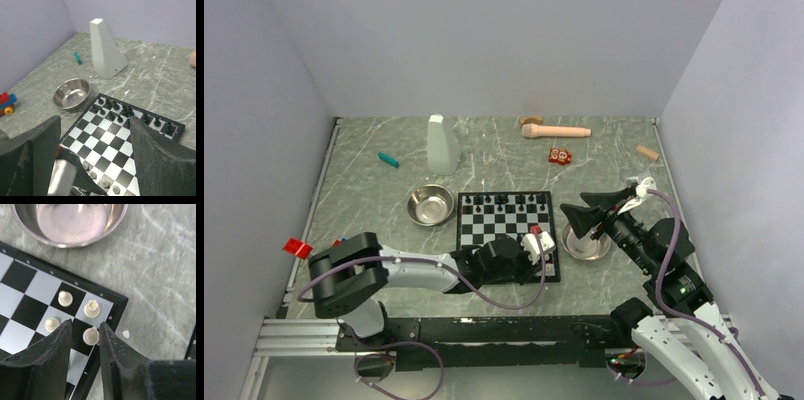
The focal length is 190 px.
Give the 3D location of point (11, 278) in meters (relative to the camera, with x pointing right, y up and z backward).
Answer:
(-0.100, 0.027, -0.211)

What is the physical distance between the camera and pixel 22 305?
0.20 metres

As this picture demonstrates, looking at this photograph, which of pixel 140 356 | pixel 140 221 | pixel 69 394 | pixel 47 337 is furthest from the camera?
pixel 140 221

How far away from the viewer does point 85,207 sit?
0.26 m

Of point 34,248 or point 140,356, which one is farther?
point 34,248

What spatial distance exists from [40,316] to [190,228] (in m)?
0.23

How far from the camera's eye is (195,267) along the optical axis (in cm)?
24.7

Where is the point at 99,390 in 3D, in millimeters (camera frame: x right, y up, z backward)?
(1, -98, -202)

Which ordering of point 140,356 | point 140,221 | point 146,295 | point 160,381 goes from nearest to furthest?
point 160,381 → point 140,356 → point 146,295 → point 140,221

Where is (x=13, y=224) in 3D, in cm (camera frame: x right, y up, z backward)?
(-11.4, 10.5, -24.6)

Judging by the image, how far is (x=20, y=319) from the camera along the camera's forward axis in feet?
0.66

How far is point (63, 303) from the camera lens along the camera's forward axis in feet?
0.66

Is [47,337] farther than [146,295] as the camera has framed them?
No

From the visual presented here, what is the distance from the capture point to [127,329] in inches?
8.71

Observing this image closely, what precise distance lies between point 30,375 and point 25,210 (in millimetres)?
230

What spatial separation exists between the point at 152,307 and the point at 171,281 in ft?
0.14

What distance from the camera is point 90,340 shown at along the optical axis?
195mm

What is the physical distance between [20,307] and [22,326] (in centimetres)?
2.1

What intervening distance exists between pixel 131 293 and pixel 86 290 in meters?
0.06

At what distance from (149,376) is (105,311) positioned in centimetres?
17.5

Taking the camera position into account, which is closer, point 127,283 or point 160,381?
point 160,381

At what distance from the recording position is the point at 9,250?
220 mm

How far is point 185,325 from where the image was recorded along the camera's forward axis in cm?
22.7
